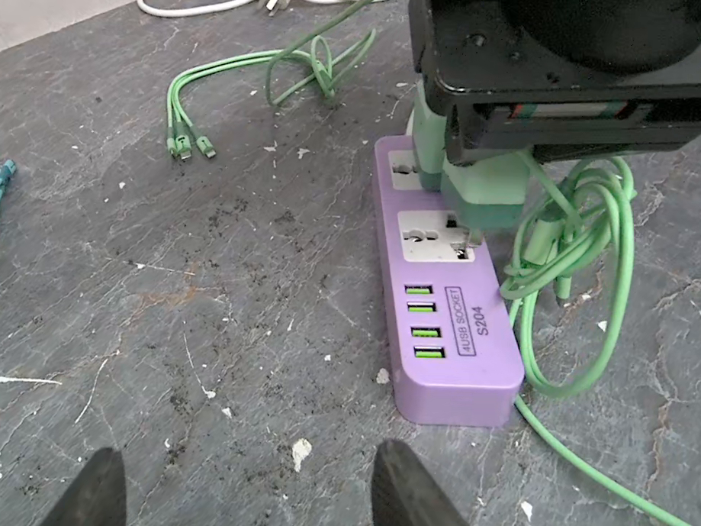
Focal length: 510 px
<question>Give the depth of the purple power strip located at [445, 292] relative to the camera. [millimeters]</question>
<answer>256 mm</answer>
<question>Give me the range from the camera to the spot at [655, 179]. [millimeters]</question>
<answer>353 mm</answer>
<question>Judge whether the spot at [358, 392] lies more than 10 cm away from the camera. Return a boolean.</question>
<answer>true</answer>
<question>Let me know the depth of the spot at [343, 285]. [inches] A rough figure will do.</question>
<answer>12 in</answer>
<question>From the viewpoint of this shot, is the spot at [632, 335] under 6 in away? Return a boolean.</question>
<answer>false</answer>
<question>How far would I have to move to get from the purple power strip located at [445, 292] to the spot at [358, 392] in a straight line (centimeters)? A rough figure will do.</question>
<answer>6 cm</answer>
